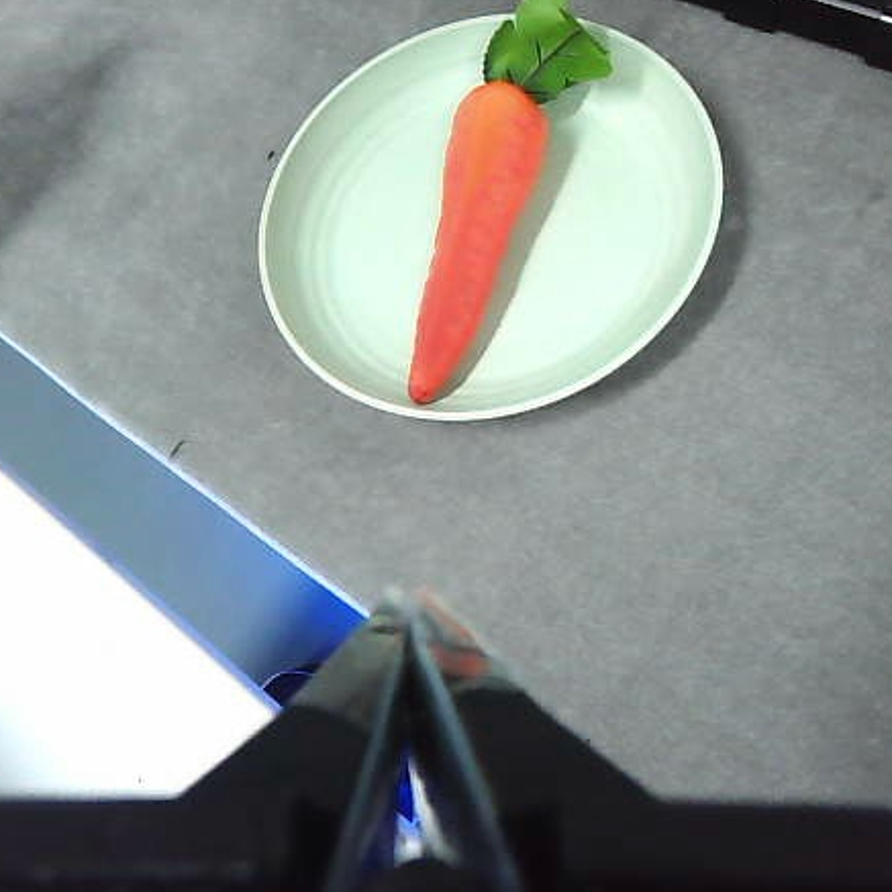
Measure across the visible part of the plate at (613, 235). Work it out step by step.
True size ≈ 19.9 cm
Edge pixels: (262, 218), (719, 218)
Size in the image = 719 − 262 = 457 px
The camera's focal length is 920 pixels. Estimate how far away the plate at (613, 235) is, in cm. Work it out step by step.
Distance from the camera = focal length × true size ÷ size in the image = 920 × 19.9 ÷ 457 = 40.1 cm
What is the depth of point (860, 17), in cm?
38.2
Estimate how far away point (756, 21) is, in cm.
41.5
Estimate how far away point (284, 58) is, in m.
0.490
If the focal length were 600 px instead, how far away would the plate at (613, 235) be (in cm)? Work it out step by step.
Distance from the camera = focal length × true size ÷ size in the image = 600 × 19.9 ÷ 457 = 26.1 cm
